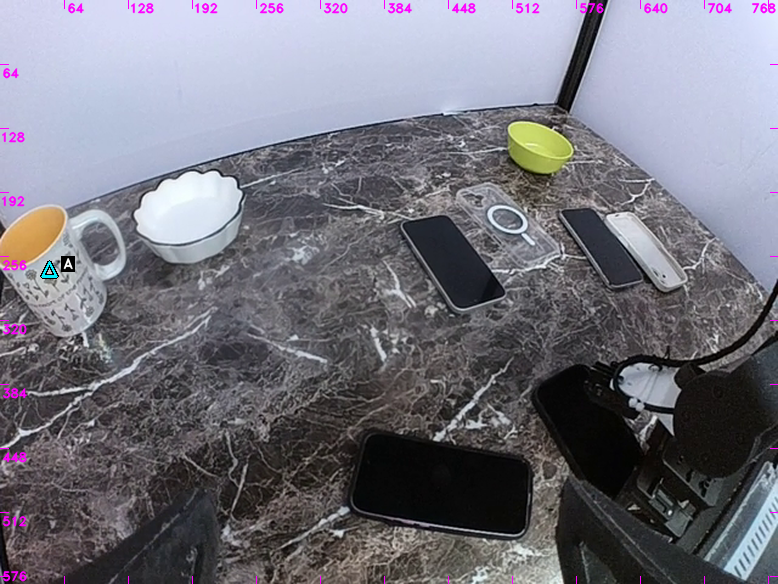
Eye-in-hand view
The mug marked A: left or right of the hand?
left
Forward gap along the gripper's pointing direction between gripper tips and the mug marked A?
217 mm
